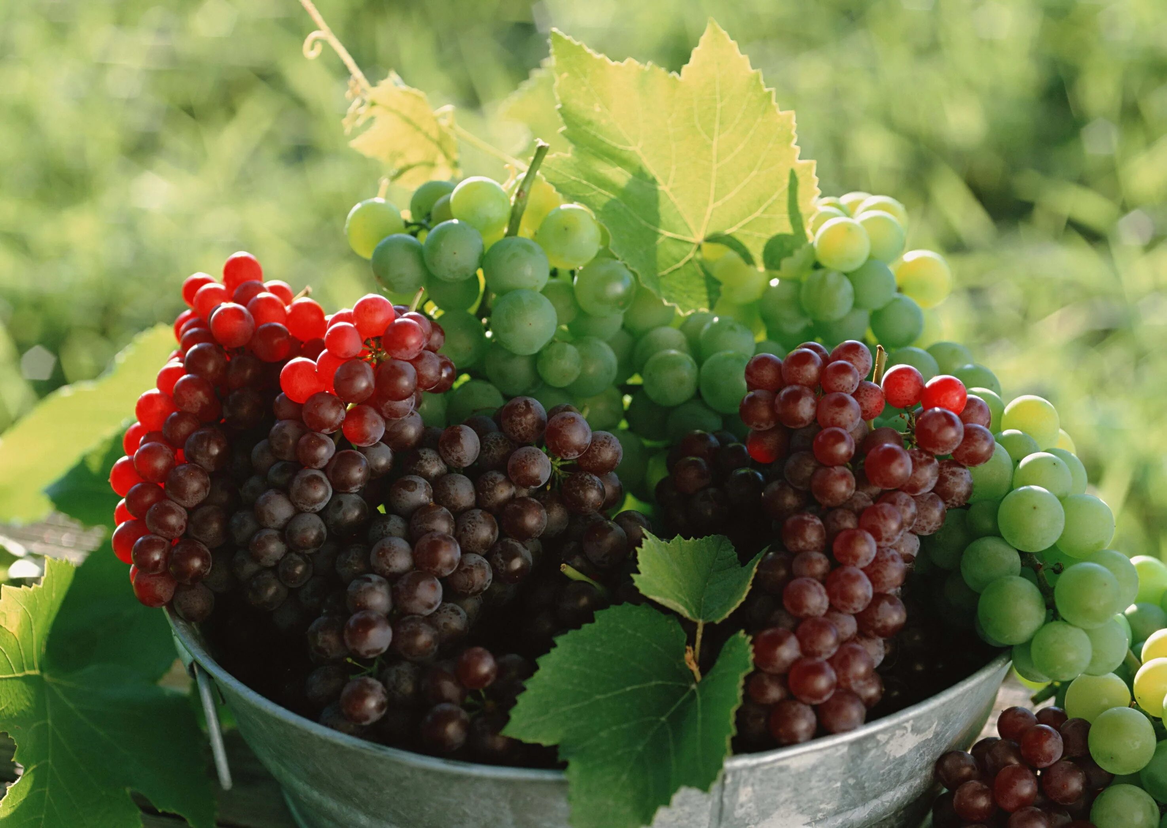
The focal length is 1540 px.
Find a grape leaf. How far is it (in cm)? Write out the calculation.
Position in the image: (677, 156)
Edge pixels: (551, 54), (796, 231)
Size in the image = √((796 − 551)² + (231 − 54)²) = 302 px
True size ≈ 11.2 cm
Depth = focal length × true size / size in the image = 1540 × 11.2 / 302 = 57.1 cm
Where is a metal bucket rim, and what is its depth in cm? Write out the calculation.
Position in the image: (545, 777)
Edge pixels: (195, 660), (1000, 666)
Size in the image = √((1000 − 195)² + (666 − 660)²) = 805 px
True size ≈ 24.1 cm
Depth = focal length × true size / size in the image = 1540 × 24.1 / 805 = 46.1 cm
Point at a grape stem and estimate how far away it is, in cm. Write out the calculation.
Position in the image: (526, 187)
Edge pixels: (509, 235), (543, 140)
Size in the image = √((543 − 509)² + (235 − 140)²) = 101 px
True size ≈ 3.8 cm
Depth = focal length × true size / size in the image = 1540 × 3.8 / 101 = 57.9 cm
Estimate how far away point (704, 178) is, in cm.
57.3
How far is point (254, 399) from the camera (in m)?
0.527
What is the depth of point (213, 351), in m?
0.529
